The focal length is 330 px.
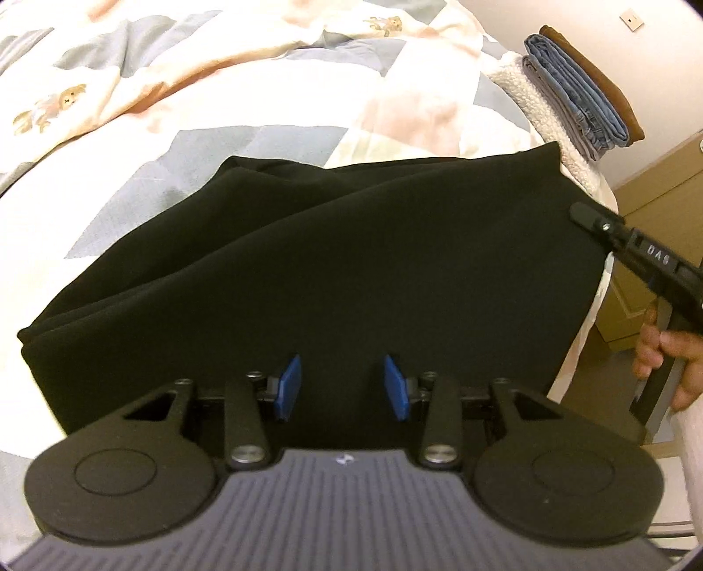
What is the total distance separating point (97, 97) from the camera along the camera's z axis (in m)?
0.18

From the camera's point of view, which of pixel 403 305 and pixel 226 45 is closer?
pixel 403 305

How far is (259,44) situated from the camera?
26.9cm

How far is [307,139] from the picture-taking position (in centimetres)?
22.9

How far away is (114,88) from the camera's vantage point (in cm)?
19.6

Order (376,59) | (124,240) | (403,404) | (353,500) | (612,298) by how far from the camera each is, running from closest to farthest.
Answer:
(353,500), (403,404), (124,240), (376,59), (612,298)

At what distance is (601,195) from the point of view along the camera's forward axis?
435mm

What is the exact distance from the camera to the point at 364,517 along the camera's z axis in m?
0.04

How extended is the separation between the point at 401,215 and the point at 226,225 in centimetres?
9.3

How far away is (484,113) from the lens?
1.211ft

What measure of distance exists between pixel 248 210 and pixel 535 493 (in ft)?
0.54

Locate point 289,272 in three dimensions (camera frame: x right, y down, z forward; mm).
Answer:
(-26, -5, 152)

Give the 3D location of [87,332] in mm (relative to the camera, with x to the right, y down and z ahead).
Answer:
(-112, 21, 109)

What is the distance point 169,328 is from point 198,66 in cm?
24.9

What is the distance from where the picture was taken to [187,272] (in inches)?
5.31

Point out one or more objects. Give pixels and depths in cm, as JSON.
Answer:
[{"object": "patchwork quilt", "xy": [264, 66], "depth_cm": 25.2}, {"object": "white fleecy blanket", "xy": [527, 92], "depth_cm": 45.0}, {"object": "black garment", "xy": [333, 246], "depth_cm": 15.9}]

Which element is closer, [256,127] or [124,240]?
[124,240]
